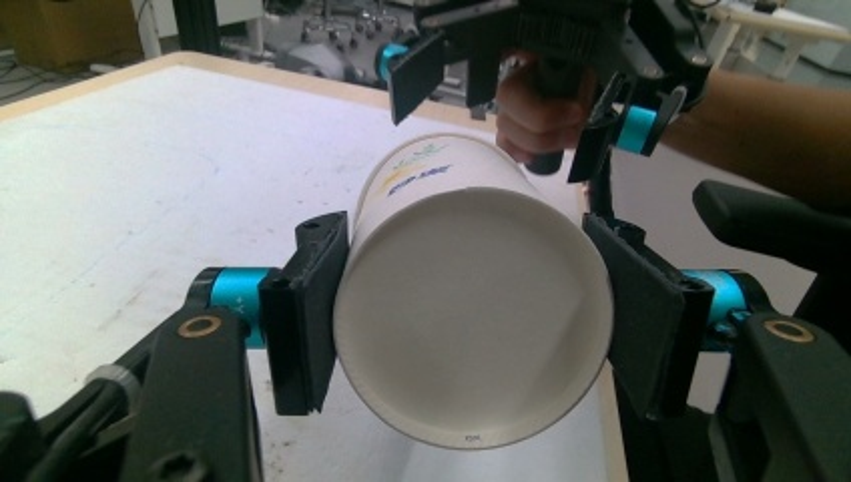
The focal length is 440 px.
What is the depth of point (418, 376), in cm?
8.6
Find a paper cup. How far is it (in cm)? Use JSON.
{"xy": [474, 306], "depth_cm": 8.4}
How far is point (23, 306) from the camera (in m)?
0.228
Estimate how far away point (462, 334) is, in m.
0.085
